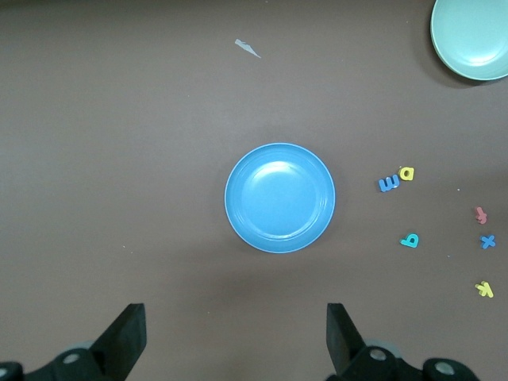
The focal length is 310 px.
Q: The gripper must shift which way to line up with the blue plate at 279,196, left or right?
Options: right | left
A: right
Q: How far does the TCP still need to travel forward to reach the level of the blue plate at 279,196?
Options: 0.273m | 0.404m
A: 0.404m
